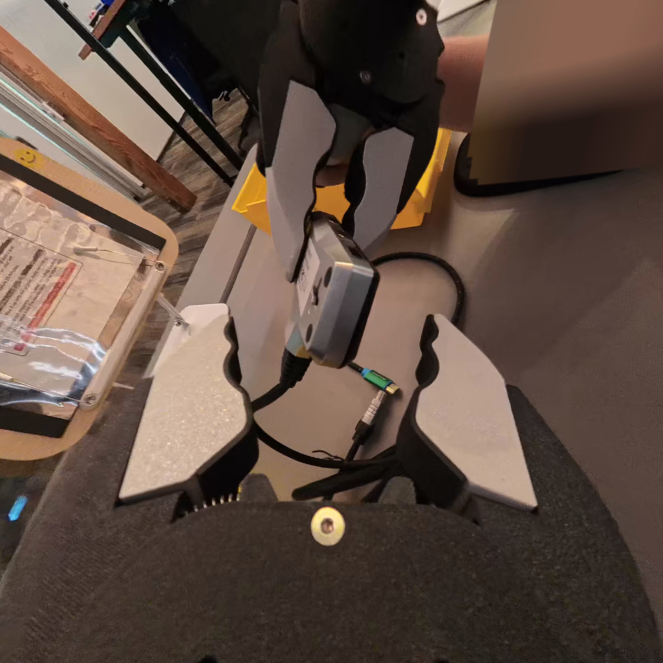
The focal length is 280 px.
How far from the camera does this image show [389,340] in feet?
1.060

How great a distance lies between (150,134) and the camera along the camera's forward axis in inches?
169.13

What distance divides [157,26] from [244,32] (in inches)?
66.22

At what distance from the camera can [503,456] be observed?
0.216ft

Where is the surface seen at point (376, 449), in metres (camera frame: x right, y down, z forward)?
(0.045, 0.119, 0.280)

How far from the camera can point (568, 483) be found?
0.199 feet

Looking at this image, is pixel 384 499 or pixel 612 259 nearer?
pixel 384 499

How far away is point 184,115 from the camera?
189.00 inches

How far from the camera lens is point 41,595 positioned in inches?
1.73

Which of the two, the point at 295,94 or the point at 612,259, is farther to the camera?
the point at 612,259

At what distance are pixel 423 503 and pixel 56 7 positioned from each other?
2219 mm

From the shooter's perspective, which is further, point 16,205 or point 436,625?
point 16,205

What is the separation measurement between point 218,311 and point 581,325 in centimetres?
51.4

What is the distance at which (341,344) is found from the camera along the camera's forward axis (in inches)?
3.85

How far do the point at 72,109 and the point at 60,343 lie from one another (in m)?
2.919

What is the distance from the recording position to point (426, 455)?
0.219 ft

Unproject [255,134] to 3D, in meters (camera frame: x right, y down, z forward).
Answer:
(-0.762, -1.977, 2.796)
